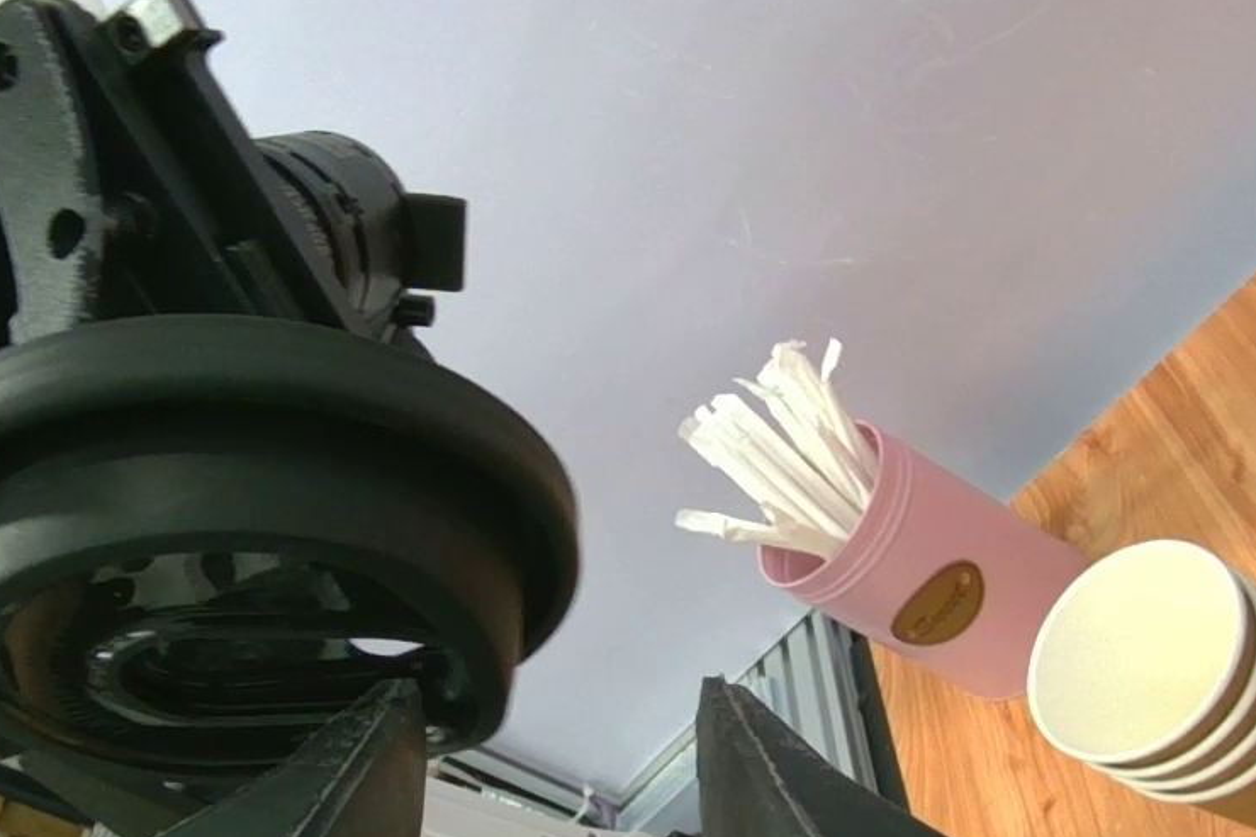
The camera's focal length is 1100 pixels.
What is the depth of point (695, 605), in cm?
87.3
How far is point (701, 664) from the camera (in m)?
0.913
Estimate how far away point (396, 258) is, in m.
0.297
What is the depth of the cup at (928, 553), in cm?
59.6
